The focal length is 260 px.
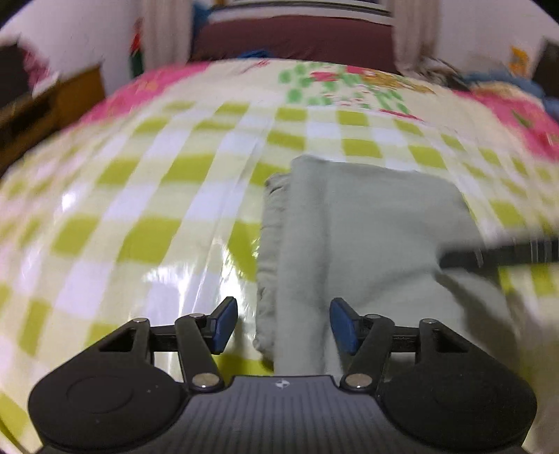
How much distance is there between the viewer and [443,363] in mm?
61

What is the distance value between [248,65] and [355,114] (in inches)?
24.31

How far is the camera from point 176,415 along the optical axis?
0.047 m

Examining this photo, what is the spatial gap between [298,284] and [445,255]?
99 mm

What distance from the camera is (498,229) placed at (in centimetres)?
24.1

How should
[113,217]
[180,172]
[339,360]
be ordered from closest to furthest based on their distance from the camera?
[339,360]
[113,217]
[180,172]

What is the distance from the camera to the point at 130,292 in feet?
0.586

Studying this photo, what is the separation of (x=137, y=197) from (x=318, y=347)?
0.241 meters

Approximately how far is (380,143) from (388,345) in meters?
0.364

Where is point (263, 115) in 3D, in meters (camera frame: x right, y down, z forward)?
(-0.030, -0.227, 0.423)

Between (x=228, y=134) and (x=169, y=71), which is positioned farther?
(x=169, y=71)

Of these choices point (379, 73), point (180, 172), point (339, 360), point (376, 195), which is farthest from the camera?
point (379, 73)

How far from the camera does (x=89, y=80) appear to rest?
841 millimetres

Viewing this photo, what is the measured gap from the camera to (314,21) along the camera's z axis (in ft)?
4.598

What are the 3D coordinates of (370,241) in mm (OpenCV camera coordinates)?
(63, -1, 178)

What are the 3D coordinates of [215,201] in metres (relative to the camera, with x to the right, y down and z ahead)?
(-0.063, -0.040, 0.243)

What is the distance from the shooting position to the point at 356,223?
0.615ft

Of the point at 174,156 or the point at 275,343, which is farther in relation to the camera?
the point at 174,156

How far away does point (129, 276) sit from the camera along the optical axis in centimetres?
18.8

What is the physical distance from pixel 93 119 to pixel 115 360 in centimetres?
75.3

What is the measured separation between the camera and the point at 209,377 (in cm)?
6.2

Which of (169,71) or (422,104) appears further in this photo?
(169,71)

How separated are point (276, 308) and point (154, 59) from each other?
7.572 feet
